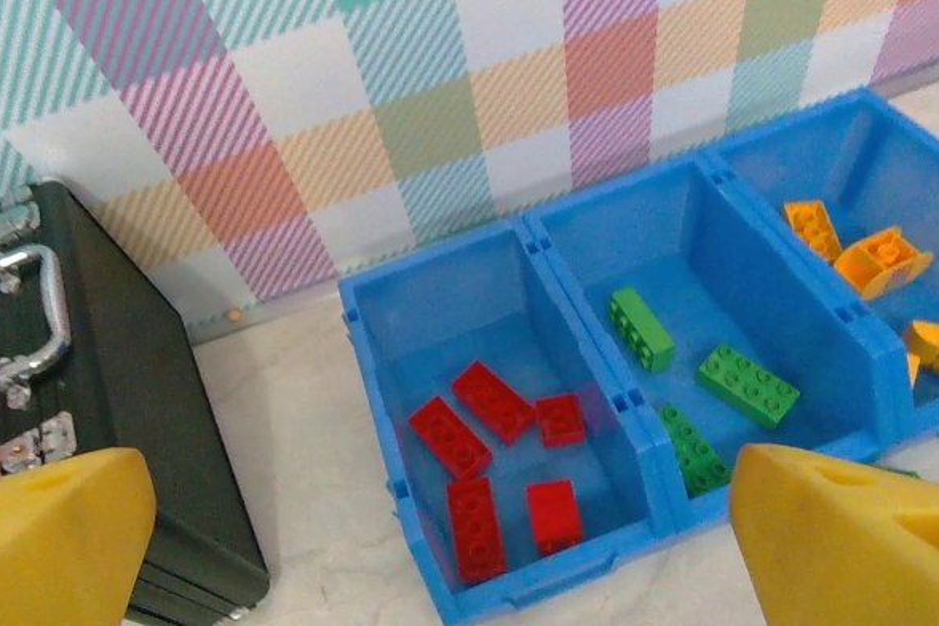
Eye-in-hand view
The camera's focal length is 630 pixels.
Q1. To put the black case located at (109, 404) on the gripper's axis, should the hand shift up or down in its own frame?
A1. Down.

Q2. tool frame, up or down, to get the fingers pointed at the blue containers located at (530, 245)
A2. Down.

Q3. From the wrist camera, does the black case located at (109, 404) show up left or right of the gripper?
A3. Left.

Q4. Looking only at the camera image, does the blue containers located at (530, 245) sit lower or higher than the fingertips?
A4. Higher.

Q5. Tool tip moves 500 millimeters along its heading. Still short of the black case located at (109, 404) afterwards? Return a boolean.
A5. False

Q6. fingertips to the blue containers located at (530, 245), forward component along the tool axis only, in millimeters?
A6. 358 millimeters.

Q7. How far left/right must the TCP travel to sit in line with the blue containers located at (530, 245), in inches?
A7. 2.9 inches to the right.

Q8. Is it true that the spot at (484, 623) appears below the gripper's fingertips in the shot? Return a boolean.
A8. True.

